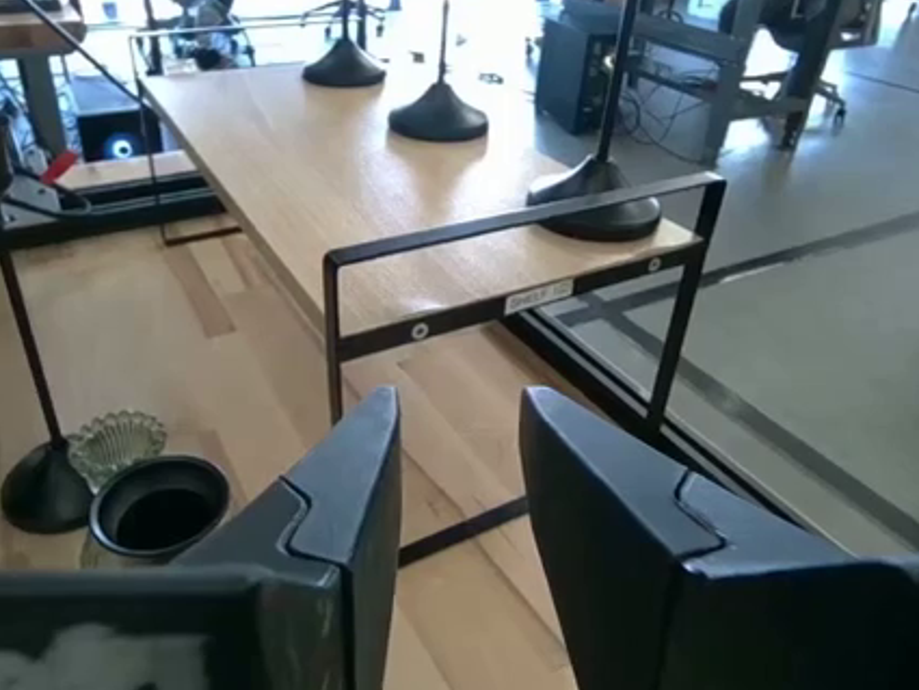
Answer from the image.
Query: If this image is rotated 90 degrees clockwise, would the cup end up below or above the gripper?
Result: above
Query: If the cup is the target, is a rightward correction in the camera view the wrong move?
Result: yes
